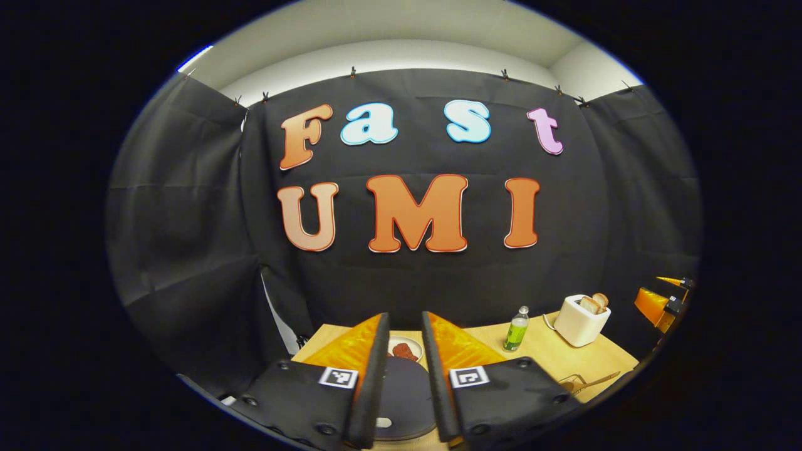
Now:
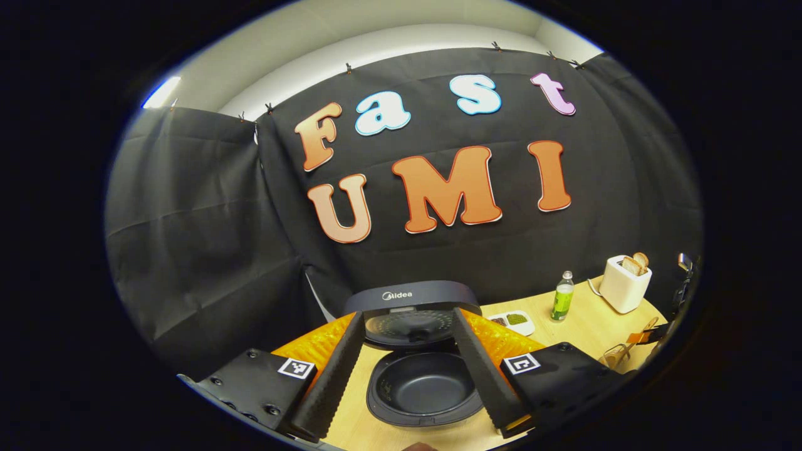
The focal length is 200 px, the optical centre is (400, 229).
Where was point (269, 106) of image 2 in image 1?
[266, 96]
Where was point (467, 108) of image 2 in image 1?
[454, 134]
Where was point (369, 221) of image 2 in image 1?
[334, 232]
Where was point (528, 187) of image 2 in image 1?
[497, 222]
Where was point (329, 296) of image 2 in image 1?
[281, 300]
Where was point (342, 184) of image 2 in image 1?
[313, 190]
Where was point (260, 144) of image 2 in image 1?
[245, 132]
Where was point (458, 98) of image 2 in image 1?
[449, 122]
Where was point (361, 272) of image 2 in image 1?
[317, 282]
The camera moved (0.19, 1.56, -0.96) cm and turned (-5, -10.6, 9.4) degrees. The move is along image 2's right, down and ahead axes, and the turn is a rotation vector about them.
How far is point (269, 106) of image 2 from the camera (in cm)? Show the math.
In image 1: (266, 96)
Lens distortion: too large to triangulate
Depth by eye ≈ 81.7 cm
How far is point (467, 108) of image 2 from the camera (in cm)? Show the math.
In image 1: (454, 134)
Lens distortion: too large to triangulate
Depth by eye ≈ 58.2 cm
